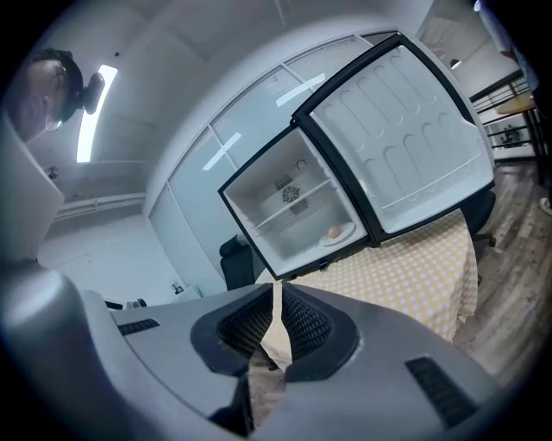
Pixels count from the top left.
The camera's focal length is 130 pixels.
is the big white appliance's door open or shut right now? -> Wide open
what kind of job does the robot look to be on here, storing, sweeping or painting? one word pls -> Storing
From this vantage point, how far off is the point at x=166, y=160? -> About 1.58 meters from the camera.
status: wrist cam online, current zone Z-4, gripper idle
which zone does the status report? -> The status reports zone Z-4.
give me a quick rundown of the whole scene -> A small white fridge with black trim stands open on a table with a yellow and white checked cloth, and there's a plate with a roundish item on it inside. The gripper is at the bottom of the view, with frosted glass panels behind the fridge and a wood-look floor to the right. Part of a person's face shows at the upper left.
